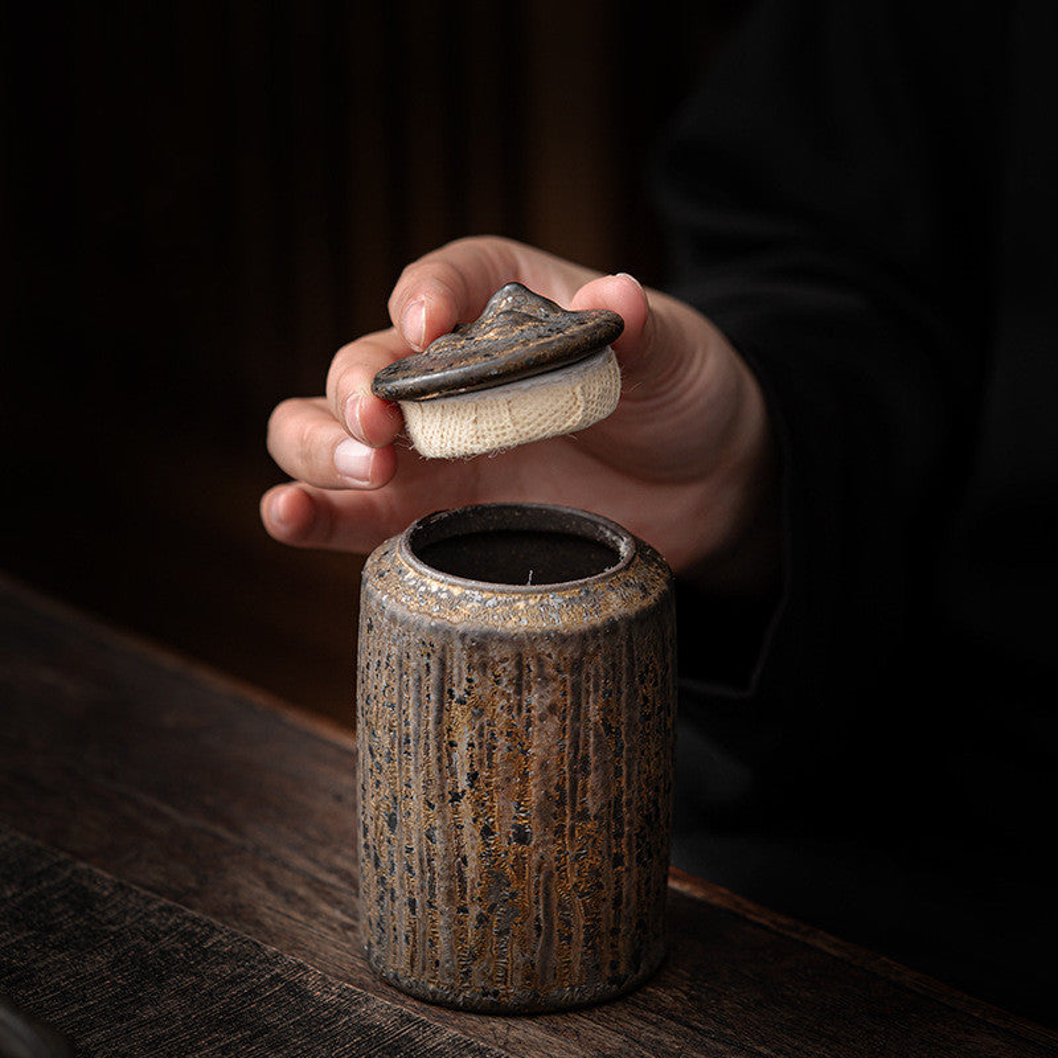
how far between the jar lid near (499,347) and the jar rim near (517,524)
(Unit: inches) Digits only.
3.3
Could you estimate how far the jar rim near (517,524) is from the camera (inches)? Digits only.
23.0
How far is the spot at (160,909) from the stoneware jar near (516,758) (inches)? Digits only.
4.7
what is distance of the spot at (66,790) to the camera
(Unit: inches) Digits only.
25.7
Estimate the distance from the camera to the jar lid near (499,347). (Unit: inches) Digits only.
20.2
